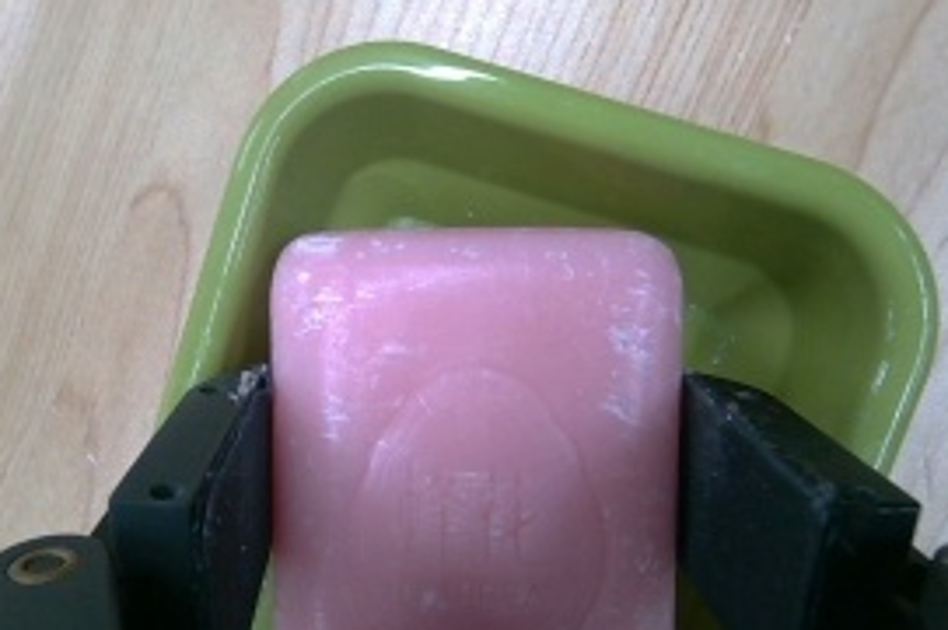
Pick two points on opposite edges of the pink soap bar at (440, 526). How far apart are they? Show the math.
Physical size ≈ 4.4 cm
Edge pixels: (274, 526), (673, 526)
Size in the image = 673 - 274 = 399 px
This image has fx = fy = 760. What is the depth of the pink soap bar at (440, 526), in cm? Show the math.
Depth = focal length * physical size / size in the image = 760 * 4.4 / 399 = 8.4 cm
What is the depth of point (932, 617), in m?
0.064
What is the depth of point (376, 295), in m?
0.080
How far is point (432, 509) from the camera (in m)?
0.080
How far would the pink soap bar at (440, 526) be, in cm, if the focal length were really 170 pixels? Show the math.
Depth = focal length * physical size / size in the image = 170 * 4.4 / 399 = 1.9 cm
